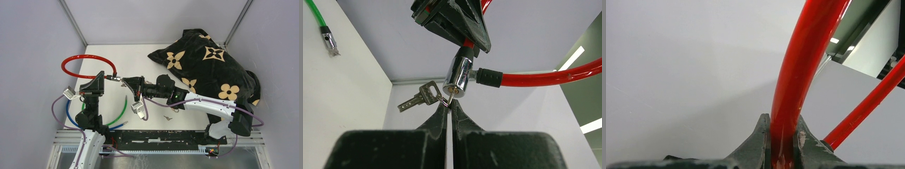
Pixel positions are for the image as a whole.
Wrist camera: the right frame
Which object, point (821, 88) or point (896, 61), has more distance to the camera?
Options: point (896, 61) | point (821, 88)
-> point (896, 61)
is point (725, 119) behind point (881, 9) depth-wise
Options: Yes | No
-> No
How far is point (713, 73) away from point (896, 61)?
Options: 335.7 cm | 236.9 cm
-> 236.9 cm
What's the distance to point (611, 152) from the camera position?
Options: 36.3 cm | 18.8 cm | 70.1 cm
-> 70.1 cm
